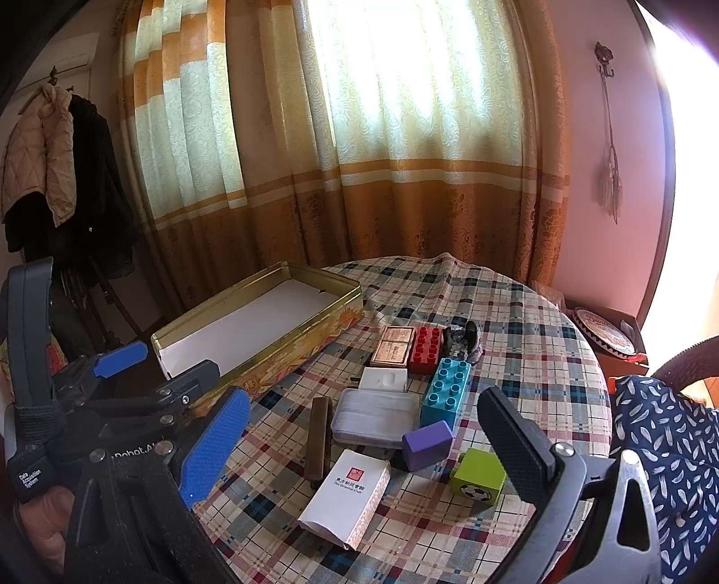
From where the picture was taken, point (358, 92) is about fifty-nine centimetres away.
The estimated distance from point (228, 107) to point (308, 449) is one hundred six centimetres.
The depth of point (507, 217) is sixty-three centimetres.
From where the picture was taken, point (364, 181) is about seventy-three centimetres away.
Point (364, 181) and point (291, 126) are thirty centimetres apart.
